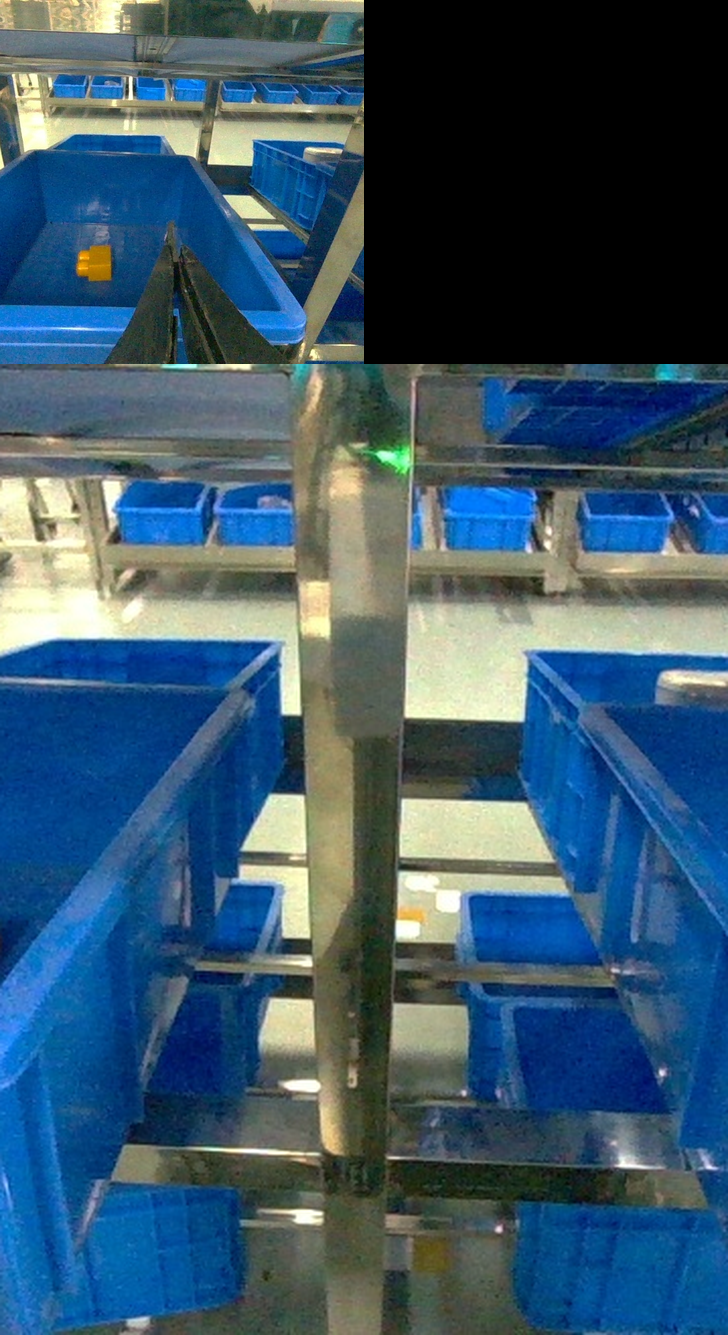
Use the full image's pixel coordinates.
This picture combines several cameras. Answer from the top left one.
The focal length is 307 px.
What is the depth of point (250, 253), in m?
0.306
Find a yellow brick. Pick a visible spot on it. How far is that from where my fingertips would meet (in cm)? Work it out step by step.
Where the fingertips would meet: at (174, 257), depth ≈ 10.0 cm
Yellow brick: at (94, 262), depth ≈ 51.3 cm
Forward = object depth - fingertip depth = 51.3 - 10.0 = 41.3 cm
Right of the fingertips ≈ -9.8 cm
Down from the fingertips ≈ 10.2 cm
Total distance = sqrt(forward^2 + right^2 + down^2) = sqrt(41.3^2 + (-9.8)^2 + 10.2^2) = 43.7 cm
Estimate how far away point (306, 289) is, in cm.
38.0
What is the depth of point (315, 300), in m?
0.380
